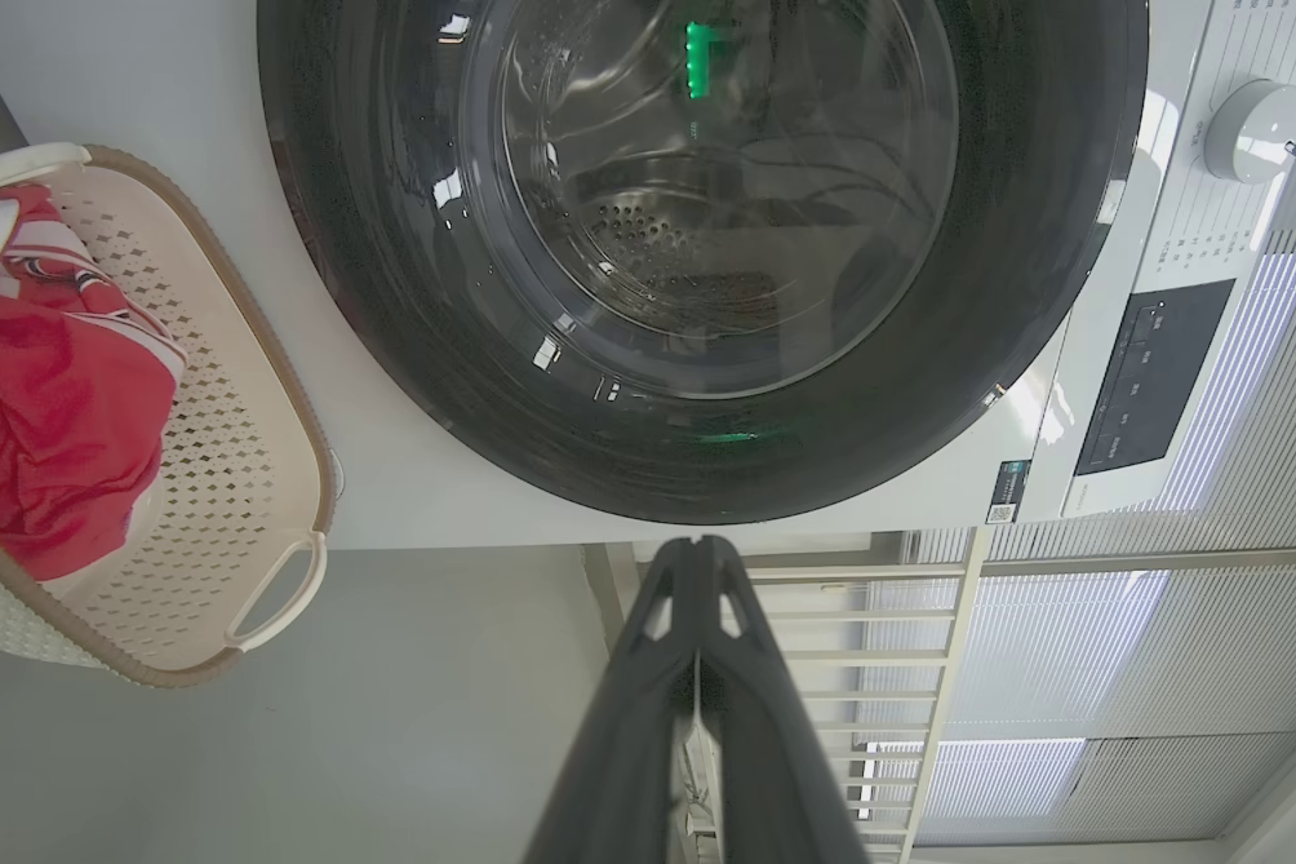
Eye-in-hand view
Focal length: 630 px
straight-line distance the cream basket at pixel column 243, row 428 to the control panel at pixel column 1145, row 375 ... 71.6 cm
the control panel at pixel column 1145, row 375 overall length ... 15.2 cm
